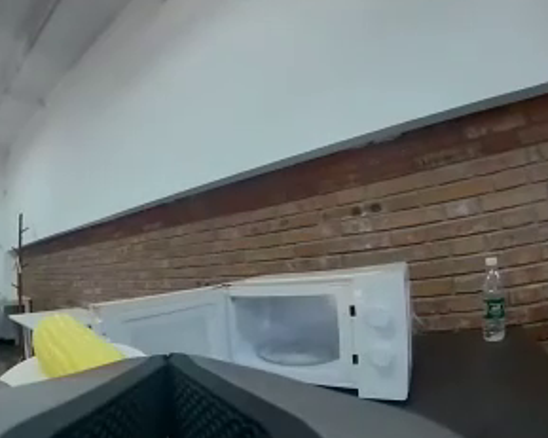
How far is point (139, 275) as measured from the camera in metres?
1.65

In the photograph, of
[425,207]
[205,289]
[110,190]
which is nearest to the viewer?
[205,289]

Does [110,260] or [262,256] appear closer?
[262,256]

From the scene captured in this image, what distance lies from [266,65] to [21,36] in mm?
2526

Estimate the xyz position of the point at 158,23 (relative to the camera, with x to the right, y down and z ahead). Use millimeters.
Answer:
(-662, -1281, 1527)

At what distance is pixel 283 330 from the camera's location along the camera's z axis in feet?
2.36

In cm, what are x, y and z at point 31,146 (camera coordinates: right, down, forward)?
(-293.6, -94.0, 263.0)

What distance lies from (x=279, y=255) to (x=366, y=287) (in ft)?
2.21

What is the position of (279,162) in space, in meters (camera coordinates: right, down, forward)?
(0.026, -0.220, 1.131)

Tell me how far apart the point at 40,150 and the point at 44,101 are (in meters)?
0.68

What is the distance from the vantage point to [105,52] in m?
1.85

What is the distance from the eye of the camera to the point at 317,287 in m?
0.65

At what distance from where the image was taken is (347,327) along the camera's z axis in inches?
24.14

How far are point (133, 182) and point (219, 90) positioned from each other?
2.471ft

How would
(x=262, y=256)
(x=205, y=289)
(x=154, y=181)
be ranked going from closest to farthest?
(x=205, y=289) → (x=262, y=256) → (x=154, y=181)

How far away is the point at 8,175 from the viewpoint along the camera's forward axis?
10.464 feet

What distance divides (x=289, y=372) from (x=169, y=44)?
5.661 ft

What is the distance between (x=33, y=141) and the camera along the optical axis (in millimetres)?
2595

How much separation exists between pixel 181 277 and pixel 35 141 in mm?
2883

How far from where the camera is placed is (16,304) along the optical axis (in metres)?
2.52

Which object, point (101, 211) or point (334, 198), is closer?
point (334, 198)

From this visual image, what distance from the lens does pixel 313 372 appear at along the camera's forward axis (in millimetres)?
644

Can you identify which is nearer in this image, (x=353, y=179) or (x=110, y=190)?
(x=353, y=179)
